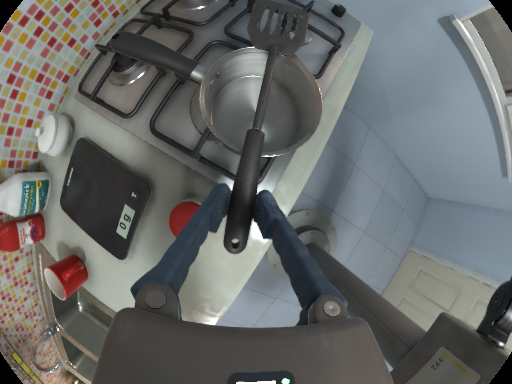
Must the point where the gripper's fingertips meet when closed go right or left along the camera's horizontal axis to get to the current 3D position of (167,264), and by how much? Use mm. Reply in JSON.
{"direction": "left", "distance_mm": 30}

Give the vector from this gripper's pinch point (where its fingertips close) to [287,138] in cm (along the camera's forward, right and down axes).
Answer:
(7.3, 5.8, -8.6)

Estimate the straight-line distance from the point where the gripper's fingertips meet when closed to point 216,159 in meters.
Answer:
0.134

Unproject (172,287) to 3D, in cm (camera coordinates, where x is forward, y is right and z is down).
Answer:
(7.1, -3.9, 4.5)

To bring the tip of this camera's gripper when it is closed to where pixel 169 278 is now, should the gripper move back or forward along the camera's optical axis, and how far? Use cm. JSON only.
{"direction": "back", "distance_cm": 10.5}

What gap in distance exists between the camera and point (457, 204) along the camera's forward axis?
1.012 m

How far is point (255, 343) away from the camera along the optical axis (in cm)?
4.2

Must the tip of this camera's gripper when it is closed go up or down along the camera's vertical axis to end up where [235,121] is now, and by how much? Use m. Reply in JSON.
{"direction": "up", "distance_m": 0.107}

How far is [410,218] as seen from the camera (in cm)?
139.5

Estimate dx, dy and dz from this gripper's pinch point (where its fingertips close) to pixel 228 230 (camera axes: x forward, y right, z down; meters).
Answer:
(-0.007, -0.012, 0.027)

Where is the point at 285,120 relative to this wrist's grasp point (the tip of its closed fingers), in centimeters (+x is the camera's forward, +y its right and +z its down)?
(7.0, 5.6, -11.2)

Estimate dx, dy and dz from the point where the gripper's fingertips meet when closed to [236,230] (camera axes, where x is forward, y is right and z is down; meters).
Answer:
(-0.008, -0.005, 0.027)

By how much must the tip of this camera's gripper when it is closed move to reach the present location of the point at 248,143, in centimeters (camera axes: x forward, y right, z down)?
(-1.5, 0.7, -5.4)

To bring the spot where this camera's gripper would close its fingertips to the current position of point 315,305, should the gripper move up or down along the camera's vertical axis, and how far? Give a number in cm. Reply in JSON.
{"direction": "down", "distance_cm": 4.2}

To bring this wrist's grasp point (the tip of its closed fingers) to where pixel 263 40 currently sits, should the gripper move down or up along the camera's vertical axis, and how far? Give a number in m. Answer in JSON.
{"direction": "up", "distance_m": 0.190}

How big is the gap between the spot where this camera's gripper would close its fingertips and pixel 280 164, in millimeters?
145

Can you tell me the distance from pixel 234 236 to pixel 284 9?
0.296m

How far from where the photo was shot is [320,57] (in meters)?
0.289
